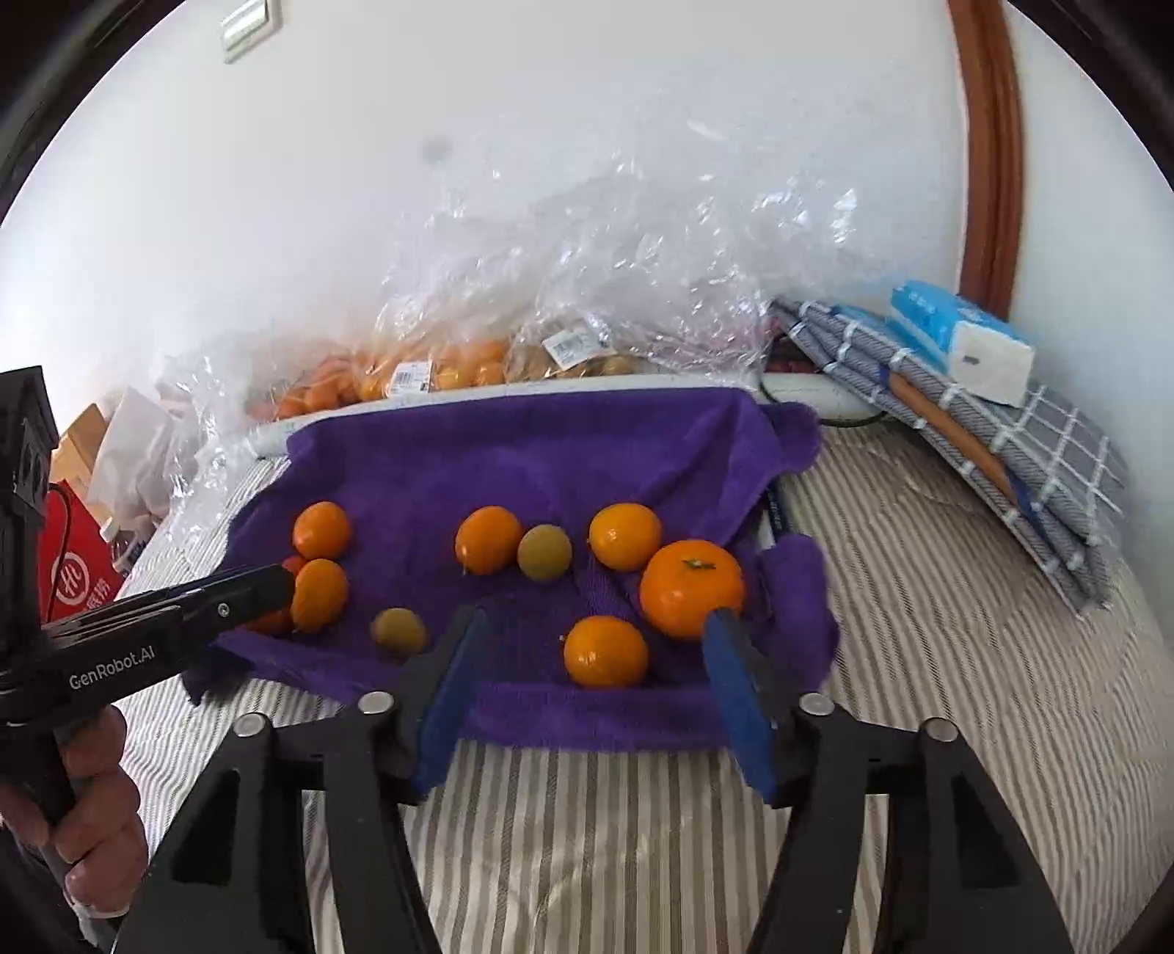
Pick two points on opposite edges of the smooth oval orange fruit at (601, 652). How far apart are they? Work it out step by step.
Real size ≈ 3.3 cm
Edges: (563, 652), (648, 652)
Size in the image = 648 - 563 = 85 px
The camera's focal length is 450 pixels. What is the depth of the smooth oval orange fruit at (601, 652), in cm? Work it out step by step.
Depth = focal length × real size / size in the image = 450 × 3.3 / 85 = 17.5 cm
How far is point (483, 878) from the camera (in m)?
0.12
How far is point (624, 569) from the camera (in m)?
0.21
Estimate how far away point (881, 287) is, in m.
0.37
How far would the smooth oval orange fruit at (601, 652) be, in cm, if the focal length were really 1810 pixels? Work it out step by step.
Depth = focal length × real size / size in the image = 1810 × 3.3 / 85 = 70.3 cm
